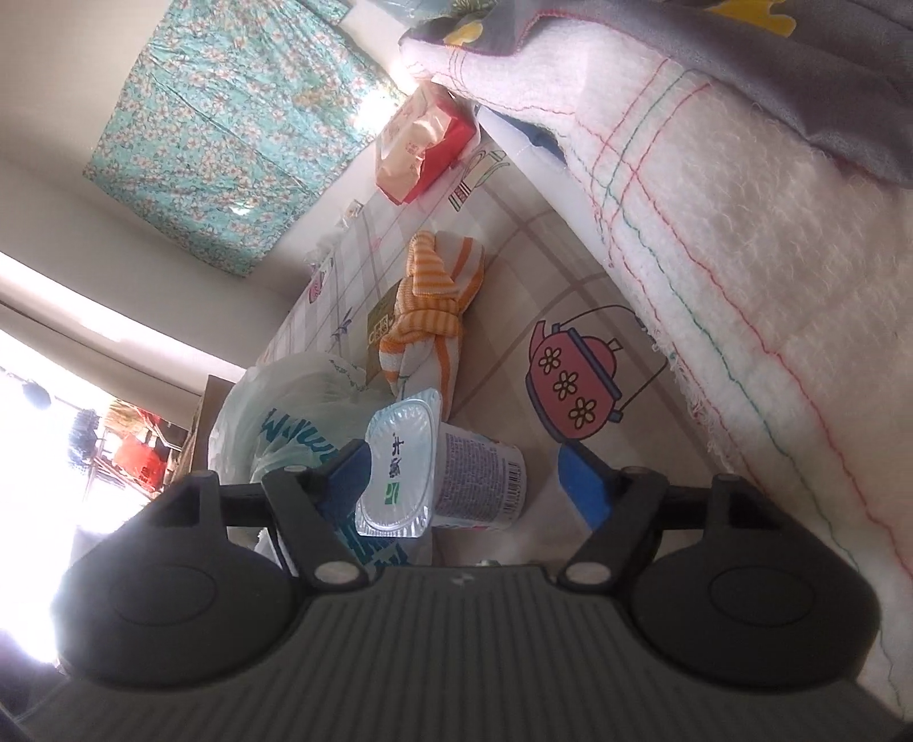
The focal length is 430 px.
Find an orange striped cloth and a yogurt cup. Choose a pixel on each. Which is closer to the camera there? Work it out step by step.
Orange striped cloth: at (420, 351), depth ≈ 25.0 cm
Yogurt cup: at (435, 472), depth ≈ 15.8 cm
Depths: 15.8 < 25.0
Closer to the camera: yogurt cup
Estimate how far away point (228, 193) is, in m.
1.689
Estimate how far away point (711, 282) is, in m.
0.109
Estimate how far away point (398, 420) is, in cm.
18.7
